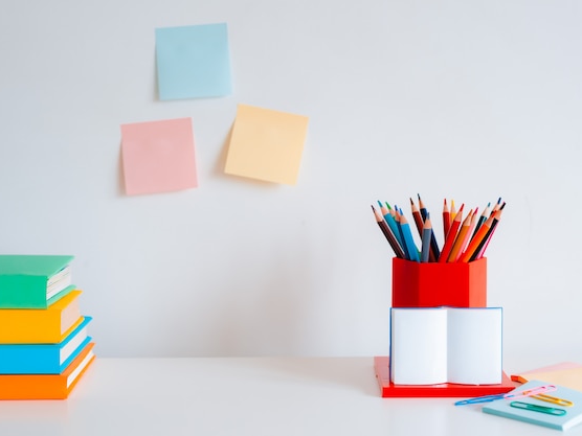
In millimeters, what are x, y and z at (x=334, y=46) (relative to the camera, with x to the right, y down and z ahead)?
(67, -265, 1162)

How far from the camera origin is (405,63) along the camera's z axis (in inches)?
45.7

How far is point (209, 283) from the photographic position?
3.89ft

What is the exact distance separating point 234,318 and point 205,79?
0.38 meters

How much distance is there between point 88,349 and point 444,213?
523mm

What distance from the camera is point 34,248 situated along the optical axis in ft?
3.90

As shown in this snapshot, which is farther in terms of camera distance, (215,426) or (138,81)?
(138,81)

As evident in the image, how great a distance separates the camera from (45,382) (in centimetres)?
90

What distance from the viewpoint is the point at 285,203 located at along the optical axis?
46.3 inches

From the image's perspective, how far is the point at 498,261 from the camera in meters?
1.17

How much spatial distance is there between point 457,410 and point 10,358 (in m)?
0.53

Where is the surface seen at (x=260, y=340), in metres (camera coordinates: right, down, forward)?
(-0.05, 0.19, 1.19)

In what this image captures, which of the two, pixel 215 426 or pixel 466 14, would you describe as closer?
pixel 215 426

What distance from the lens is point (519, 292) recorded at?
3.85 feet

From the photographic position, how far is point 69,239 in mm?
1186

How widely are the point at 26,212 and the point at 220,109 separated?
35 centimetres

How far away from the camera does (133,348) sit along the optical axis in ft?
3.94

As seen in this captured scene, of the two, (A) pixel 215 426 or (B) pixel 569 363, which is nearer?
(A) pixel 215 426

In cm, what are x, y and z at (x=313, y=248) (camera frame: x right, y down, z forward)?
(4, 5, 118)

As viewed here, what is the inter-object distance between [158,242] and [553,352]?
643 mm

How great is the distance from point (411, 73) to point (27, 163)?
2.03ft
